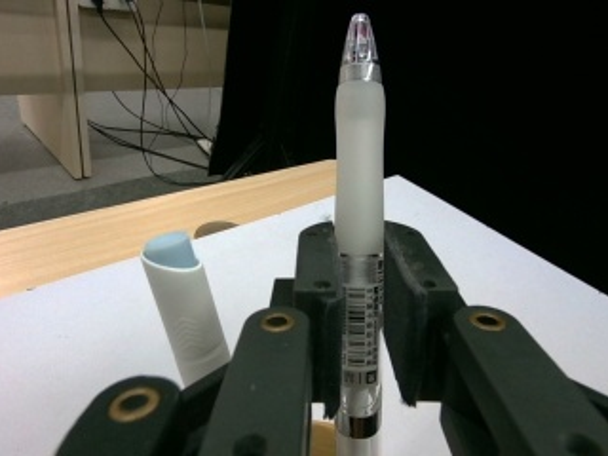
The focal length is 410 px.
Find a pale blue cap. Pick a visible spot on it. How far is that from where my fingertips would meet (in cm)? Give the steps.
Where the fingertips would meet: at (358, 255), depth ≈ 11.4 cm
Pale blue cap: at (171, 251), depth ≈ 9.3 cm
Forward = object depth - fingertip depth = 9.3 - 11.4 = -2.1 cm
Right of the fingertips ≈ -4.3 cm
Down from the fingertips ≈ -0.2 cm
Straight-line distance = √(forward² + right² + down²) = √((-2.1)² + (-4.3)² + (-0.2)²) = 4.8 cm
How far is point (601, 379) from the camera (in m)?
0.297
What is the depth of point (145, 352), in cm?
23.5
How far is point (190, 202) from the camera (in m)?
0.410
